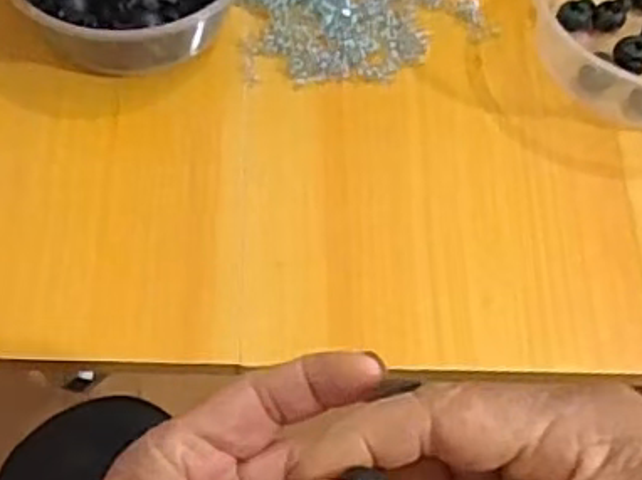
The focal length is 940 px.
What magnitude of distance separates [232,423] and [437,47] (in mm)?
308

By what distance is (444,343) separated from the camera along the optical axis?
45.1 centimetres

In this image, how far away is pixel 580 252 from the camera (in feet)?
1.585

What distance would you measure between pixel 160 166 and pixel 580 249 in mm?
217

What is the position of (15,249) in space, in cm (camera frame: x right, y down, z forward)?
(-15.5, 0.5, 46.3)

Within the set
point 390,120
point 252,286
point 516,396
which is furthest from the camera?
point 390,120

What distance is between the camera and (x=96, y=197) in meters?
0.482

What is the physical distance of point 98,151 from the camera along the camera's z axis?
0.496 m

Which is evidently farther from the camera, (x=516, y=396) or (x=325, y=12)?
(x=325, y=12)

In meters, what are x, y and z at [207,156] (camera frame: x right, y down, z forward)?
(-0.061, -0.044, 0.498)

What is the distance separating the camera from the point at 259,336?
0.449 meters

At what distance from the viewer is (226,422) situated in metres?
0.300

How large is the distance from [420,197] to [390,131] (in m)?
0.043

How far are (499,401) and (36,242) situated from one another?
28.7 cm

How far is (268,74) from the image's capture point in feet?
1.719

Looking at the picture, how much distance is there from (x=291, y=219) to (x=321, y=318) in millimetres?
57

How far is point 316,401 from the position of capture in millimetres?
302

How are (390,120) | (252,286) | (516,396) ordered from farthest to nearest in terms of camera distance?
(390,120)
(252,286)
(516,396)

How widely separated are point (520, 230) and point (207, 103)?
17.9 centimetres

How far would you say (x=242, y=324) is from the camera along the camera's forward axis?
451 mm

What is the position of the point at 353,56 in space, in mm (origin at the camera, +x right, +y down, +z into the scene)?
(17, -102, 530)

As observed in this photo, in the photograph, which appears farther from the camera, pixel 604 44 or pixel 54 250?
pixel 604 44

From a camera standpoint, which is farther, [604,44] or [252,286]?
[604,44]
